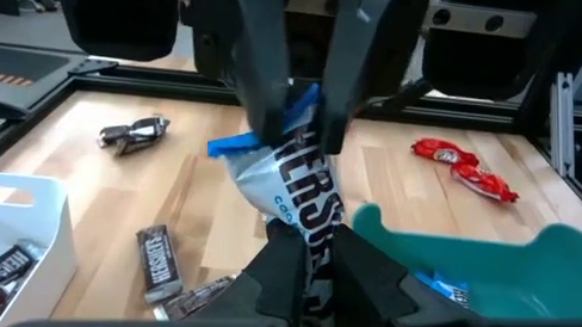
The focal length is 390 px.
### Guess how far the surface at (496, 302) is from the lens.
34.4 centimetres

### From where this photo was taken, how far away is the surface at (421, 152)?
54.0 centimetres

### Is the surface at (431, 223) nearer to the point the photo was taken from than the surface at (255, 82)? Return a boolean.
False

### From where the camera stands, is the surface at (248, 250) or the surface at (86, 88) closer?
The surface at (248, 250)

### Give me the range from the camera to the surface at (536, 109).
60.5 centimetres

